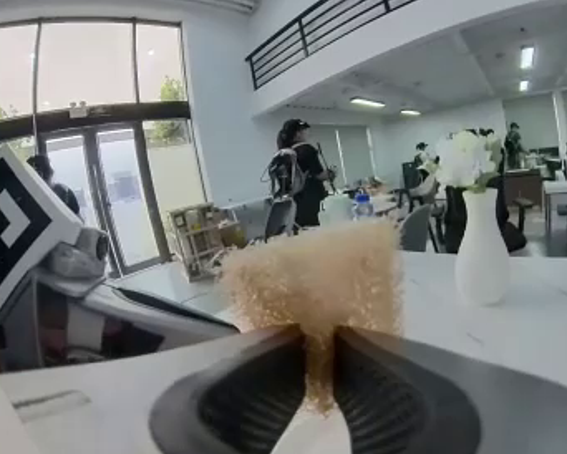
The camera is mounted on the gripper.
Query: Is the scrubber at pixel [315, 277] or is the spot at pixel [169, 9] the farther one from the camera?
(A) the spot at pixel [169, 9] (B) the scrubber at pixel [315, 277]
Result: A
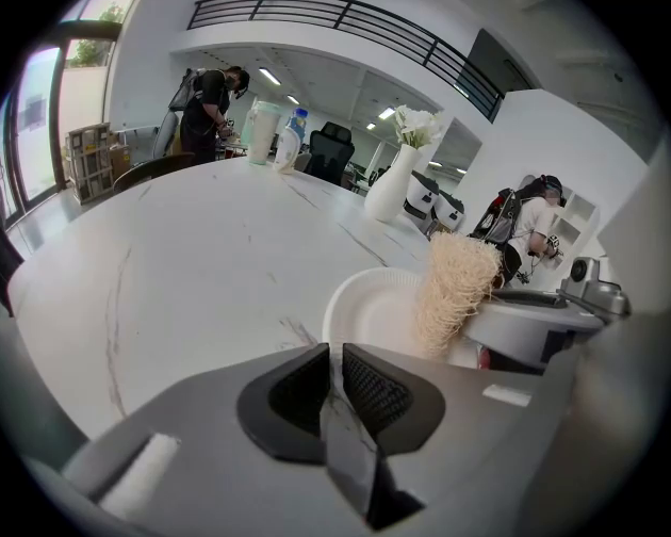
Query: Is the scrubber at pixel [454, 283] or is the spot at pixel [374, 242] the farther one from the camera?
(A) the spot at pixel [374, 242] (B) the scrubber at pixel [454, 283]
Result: A
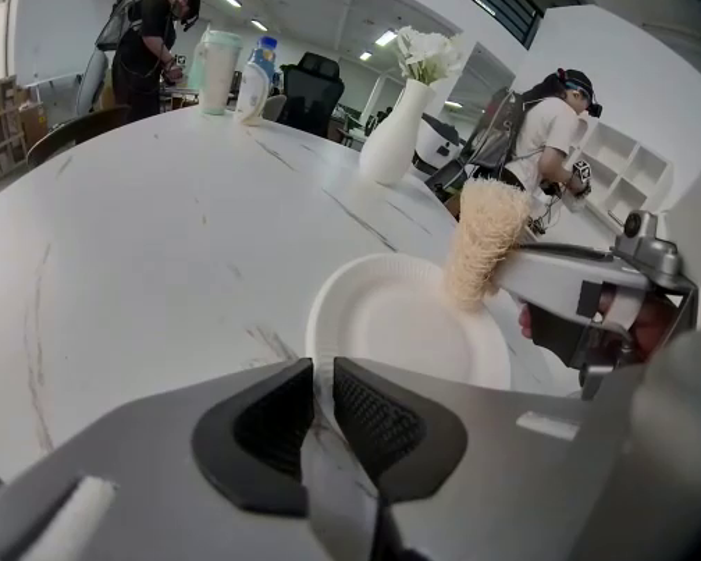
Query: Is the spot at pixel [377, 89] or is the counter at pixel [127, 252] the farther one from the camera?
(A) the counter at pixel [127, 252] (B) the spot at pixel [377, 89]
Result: B
